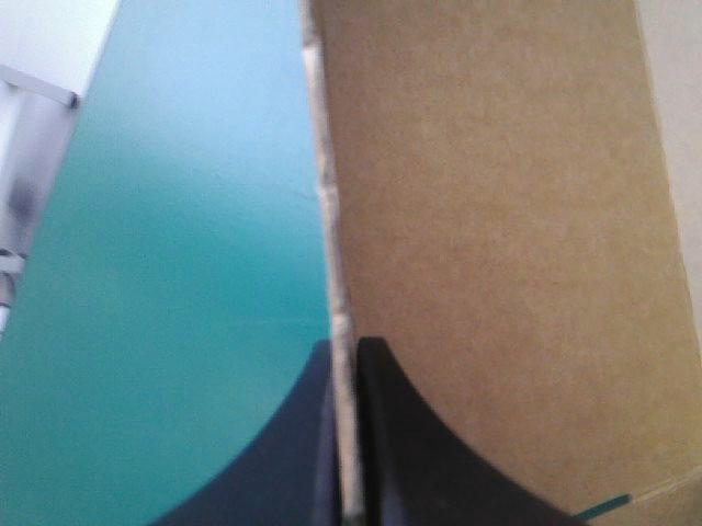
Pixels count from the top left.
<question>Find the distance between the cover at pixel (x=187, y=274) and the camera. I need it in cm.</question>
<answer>40.1 centimetres</answer>
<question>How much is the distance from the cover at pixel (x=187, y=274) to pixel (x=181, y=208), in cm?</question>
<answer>5.0 centimetres</answer>
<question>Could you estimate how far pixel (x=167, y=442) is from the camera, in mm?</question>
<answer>395 millimetres</answer>
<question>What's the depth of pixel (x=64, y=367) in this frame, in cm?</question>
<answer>45.3 centimetres</answer>
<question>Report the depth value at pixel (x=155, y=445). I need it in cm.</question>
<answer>40.0 centimetres</answer>
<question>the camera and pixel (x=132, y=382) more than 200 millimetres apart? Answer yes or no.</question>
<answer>yes</answer>
